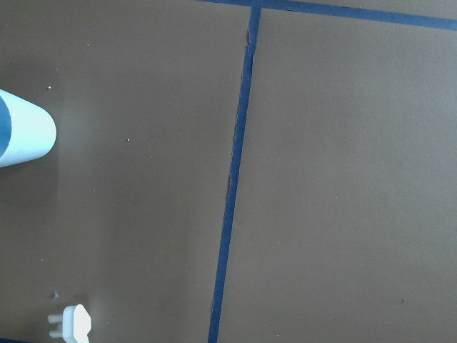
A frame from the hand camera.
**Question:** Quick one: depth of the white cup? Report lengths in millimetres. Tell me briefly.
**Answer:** It's roughly 290mm from the lens.

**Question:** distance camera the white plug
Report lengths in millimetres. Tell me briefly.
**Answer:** Looks like 335mm.

